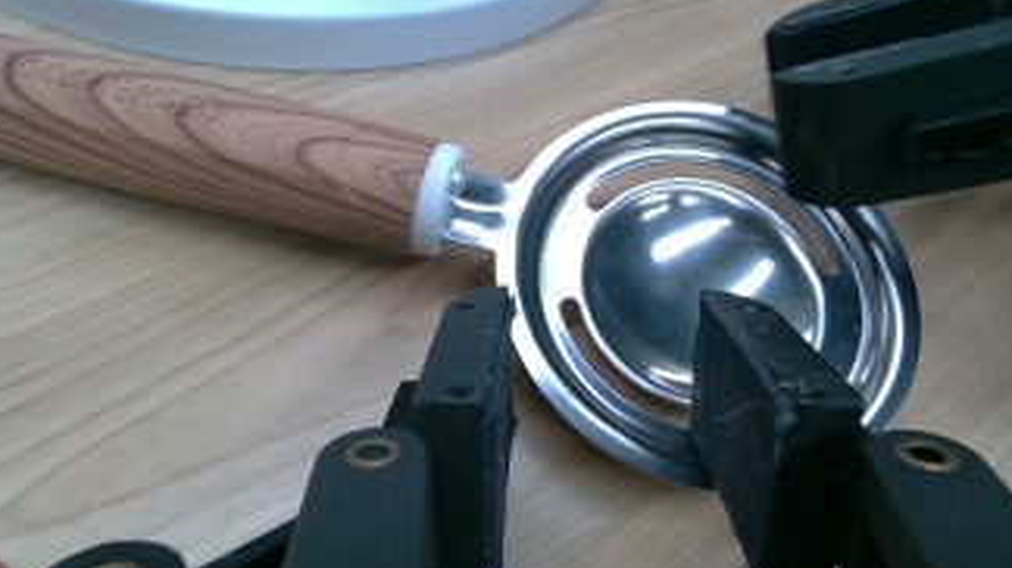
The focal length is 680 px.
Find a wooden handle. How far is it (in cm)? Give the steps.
Position in the image: (157, 129)
Edge pixels: (141, 196), (170, 74)
Size in the image = sqrt((170 - 141)^2 + (196 - 74)^2) = 125 px
Real size ≈ 2.0 cm
Depth = focal length * real size / size in the image = 680 * 2.0 / 125 = 10.9 cm
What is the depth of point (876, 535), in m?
0.062
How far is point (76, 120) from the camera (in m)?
0.107
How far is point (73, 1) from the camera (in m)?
0.128
